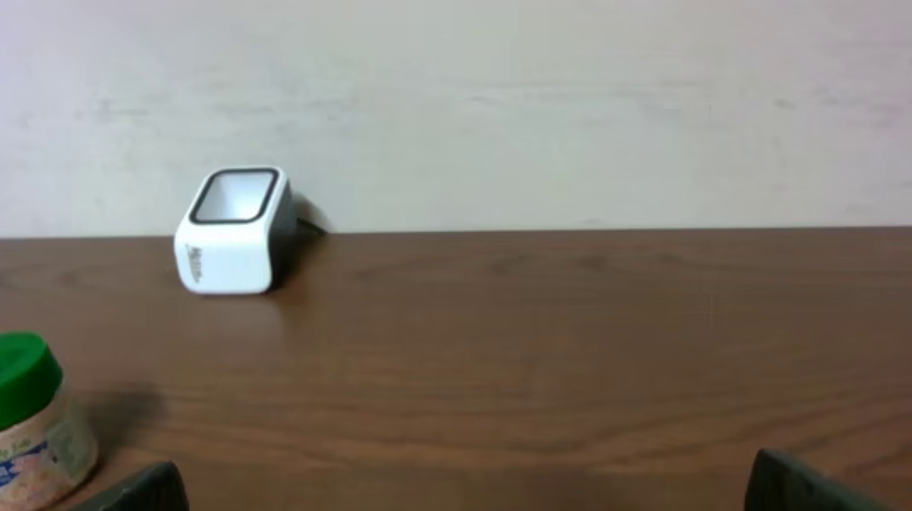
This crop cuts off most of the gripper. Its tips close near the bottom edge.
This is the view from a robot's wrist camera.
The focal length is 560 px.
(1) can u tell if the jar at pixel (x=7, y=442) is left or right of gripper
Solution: Left.
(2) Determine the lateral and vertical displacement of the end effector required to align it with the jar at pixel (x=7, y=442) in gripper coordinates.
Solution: Left 23.0 cm; down 10.8 cm.
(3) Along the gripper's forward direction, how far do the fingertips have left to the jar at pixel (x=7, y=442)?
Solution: 15.0 cm.
